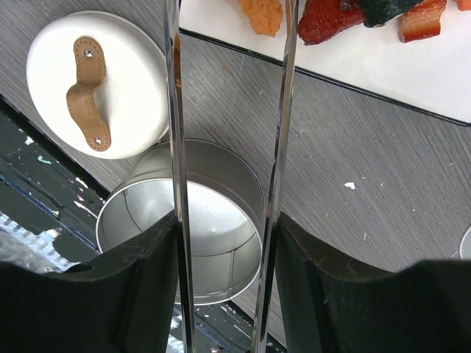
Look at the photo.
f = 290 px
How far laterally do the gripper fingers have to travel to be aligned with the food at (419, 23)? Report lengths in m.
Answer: right by 0.112 metres
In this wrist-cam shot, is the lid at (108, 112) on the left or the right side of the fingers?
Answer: left
